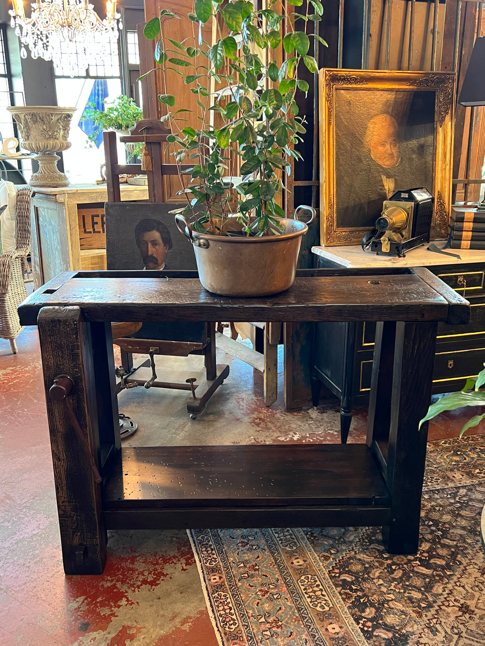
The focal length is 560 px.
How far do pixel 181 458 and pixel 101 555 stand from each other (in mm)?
451

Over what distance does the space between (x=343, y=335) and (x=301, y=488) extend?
0.91 meters

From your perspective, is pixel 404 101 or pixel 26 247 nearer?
pixel 404 101

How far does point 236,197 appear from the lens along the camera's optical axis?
3527 millimetres

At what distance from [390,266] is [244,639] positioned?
5.19 feet

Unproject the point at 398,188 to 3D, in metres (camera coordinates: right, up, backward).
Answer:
(0.81, 0.70, -2.93)

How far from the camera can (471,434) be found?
2.83 metres

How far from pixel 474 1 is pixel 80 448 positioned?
2.95 metres

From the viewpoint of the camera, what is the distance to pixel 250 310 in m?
1.69

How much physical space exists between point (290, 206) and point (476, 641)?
81.4 inches

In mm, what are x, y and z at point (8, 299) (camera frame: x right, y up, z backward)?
(-1646, 163, -3949)

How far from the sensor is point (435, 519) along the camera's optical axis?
217 cm

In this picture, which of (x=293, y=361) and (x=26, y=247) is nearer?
(x=293, y=361)

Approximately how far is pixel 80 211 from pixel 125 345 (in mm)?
1948

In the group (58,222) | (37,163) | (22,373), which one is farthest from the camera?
(37,163)

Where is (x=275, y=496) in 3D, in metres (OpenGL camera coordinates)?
(0.11, -0.59, -1.92)

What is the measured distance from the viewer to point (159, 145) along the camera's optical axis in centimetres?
328

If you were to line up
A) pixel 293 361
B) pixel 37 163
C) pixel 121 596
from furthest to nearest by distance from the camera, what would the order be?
pixel 37 163, pixel 293 361, pixel 121 596

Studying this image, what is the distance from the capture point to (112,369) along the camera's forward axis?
2199 millimetres

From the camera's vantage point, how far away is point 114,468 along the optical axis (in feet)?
6.91

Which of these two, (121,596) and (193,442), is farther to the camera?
(193,442)

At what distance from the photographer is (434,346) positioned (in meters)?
1.83

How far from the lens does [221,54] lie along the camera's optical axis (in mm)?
1520
